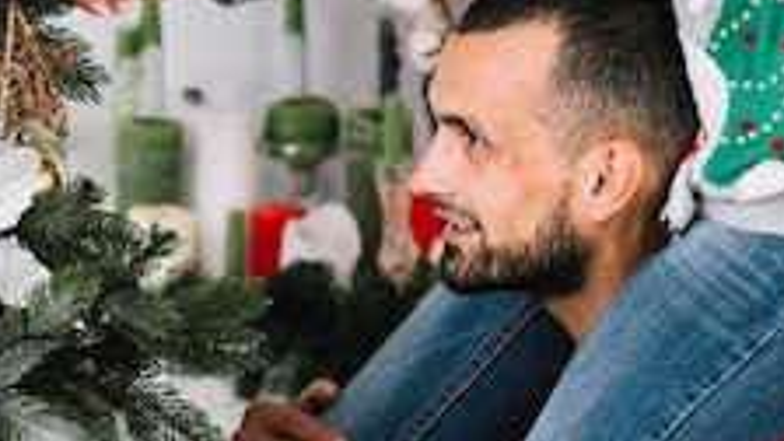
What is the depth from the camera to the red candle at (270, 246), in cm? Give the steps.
Opposite edges: (290, 200), (254, 281)
Actual size parallel to the image plane ≈ 9.8 cm
Size in the image = √((290 - 254)² + (281 - 200)²) = 89 px
Focal length ≈ 2720 px
Depth = focal length × actual size / size in the image = 2720 × 9.8 / 89 = 299.5 cm
